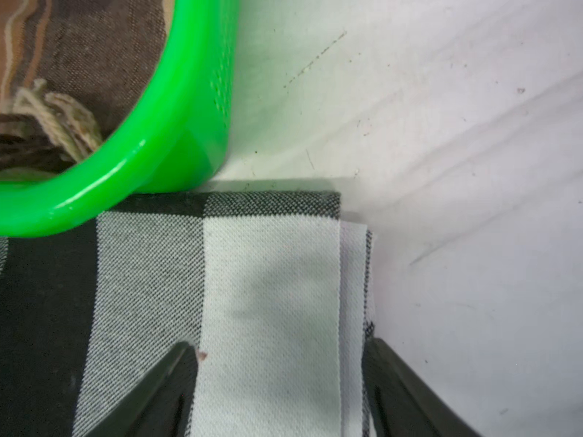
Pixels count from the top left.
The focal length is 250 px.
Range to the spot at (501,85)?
Roughly 14.5 centimetres
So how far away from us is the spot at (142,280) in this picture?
Roughly 13.7 centimetres
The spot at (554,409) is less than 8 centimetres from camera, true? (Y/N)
N
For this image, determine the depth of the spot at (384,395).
Roughly 8.8 centimetres
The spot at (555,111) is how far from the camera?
Roughly 13.9 centimetres
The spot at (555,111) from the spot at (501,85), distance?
Roughly 2.9 centimetres
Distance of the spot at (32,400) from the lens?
Roughly 13.6 centimetres
